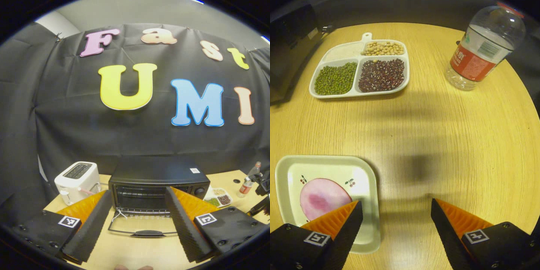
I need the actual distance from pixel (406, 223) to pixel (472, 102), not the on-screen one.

22.3 cm

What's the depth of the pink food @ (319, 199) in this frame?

13.3 cm

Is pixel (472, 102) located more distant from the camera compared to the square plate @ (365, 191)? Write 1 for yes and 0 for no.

1

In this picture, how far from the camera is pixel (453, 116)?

19.2 cm

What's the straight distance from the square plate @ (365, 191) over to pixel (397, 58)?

23.2 cm

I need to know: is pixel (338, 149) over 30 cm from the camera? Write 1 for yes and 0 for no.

0

